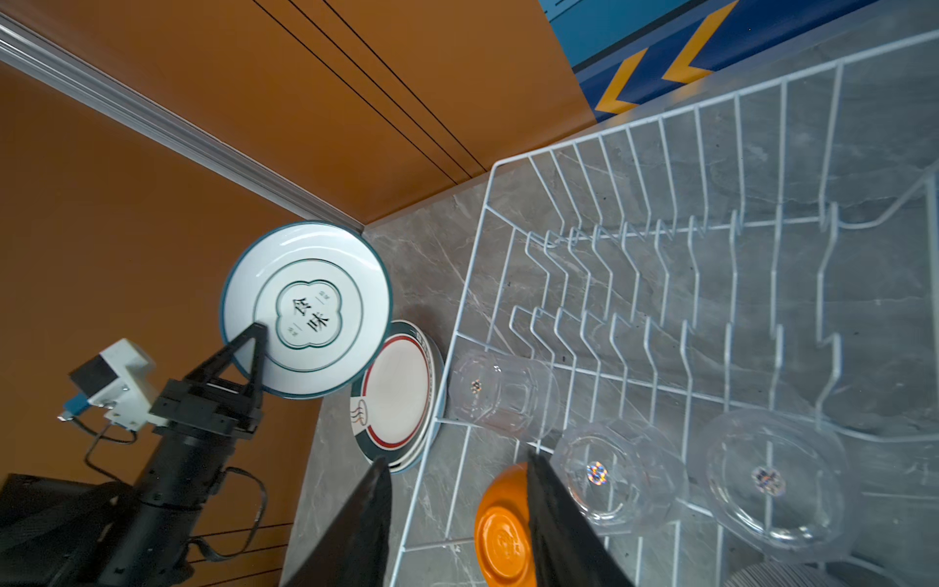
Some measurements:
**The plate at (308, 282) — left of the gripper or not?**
Yes.

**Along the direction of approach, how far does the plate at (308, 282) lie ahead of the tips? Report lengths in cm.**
27.1

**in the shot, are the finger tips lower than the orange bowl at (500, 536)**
No.

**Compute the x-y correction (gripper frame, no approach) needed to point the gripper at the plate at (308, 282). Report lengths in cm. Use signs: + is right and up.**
(-16.5, -7.7)

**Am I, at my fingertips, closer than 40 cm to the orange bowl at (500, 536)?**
Yes.

